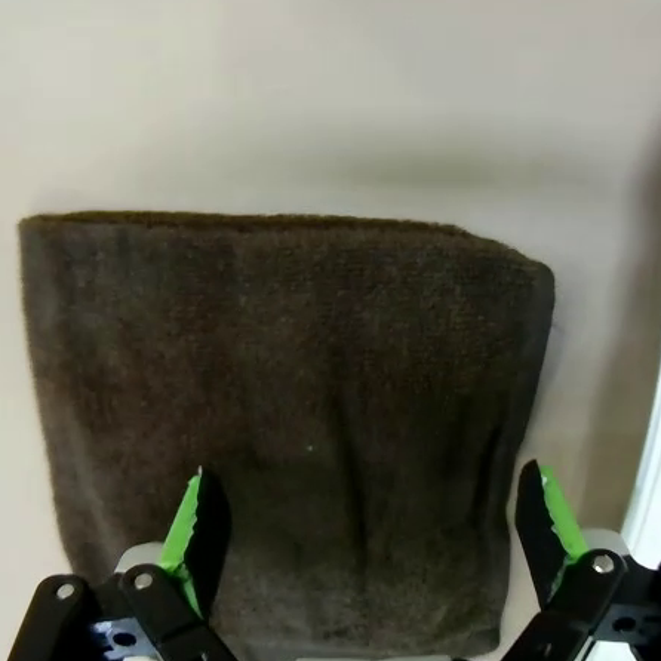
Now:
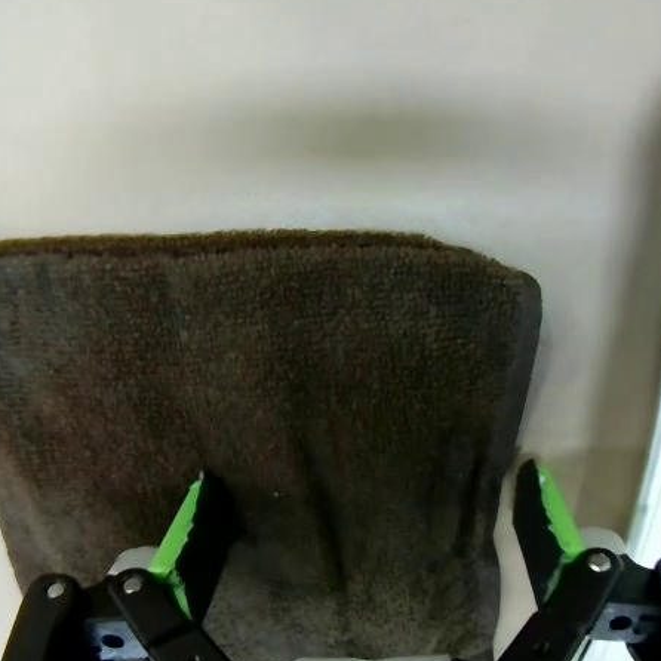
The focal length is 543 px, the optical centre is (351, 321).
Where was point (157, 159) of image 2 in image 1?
[229, 150]
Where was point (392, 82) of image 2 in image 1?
[429, 96]
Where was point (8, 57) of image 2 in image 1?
[102, 55]
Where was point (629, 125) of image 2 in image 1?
[635, 139]
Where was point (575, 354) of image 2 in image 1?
[583, 341]
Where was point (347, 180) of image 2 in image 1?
[388, 176]
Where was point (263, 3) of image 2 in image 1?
[324, 26]
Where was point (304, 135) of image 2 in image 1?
[354, 137]
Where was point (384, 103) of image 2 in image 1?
[422, 113]
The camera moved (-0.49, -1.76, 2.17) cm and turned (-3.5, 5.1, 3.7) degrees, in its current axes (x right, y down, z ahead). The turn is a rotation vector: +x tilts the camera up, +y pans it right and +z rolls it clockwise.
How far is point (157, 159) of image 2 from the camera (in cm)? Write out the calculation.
Same point in image 1: (229, 150)
Lens distortion: too large to triangulate
Depth ≈ 13.3 cm
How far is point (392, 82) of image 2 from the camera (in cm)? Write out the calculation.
Same point in image 1: (429, 96)
Lens distortion: too large to triangulate
Depth ≈ 12.9 cm
